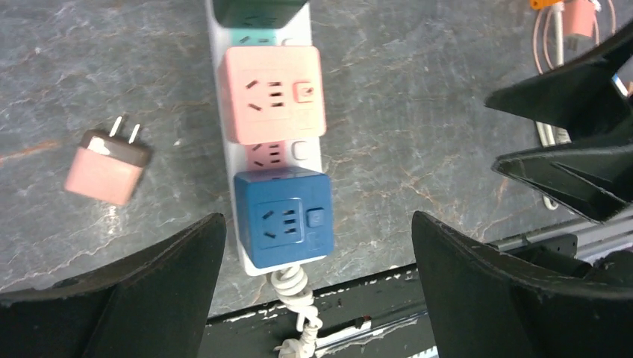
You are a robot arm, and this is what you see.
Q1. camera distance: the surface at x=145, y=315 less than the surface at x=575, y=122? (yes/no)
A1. yes

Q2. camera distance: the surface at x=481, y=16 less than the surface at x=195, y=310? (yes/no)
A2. no

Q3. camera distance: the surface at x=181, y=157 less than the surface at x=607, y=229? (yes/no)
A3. yes

